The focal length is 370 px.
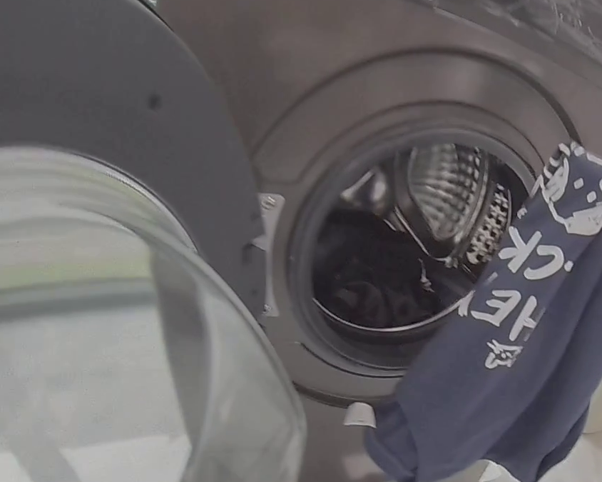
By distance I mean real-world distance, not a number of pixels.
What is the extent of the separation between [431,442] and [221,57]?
38.5 cm

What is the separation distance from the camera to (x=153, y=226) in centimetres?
20.3

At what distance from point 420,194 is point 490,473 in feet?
1.968

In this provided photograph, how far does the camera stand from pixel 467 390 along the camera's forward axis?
0.953 ft

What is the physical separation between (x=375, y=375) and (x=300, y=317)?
14.2cm

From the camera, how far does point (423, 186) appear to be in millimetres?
682

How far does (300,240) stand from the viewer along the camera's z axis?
379 millimetres

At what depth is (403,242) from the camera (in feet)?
2.293

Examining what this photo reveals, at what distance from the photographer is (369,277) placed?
0.608 m

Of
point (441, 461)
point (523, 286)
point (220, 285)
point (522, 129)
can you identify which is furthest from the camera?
point (522, 129)

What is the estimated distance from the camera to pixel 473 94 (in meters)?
0.339

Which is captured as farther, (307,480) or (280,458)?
(307,480)

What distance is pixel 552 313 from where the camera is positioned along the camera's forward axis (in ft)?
0.866

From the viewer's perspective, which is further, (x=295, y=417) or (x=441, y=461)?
(x=441, y=461)

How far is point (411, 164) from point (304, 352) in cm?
39.5

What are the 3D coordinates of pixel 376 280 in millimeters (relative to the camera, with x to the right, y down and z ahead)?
(120, 63, 607)

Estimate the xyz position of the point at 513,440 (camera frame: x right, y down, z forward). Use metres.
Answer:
(0.216, 0.208, 0.309)
